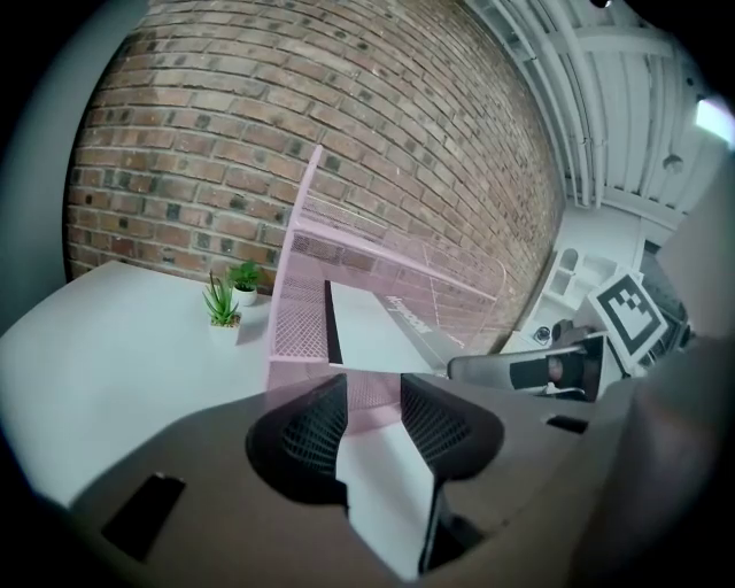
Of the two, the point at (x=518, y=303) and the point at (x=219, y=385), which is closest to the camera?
point at (x=219, y=385)
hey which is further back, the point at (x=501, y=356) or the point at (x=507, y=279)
point at (x=507, y=279)
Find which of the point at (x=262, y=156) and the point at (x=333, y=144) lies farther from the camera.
point at (x=333, y=144)
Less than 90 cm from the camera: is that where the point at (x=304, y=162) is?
yes
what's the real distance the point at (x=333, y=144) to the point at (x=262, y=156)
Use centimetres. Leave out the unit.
18.1
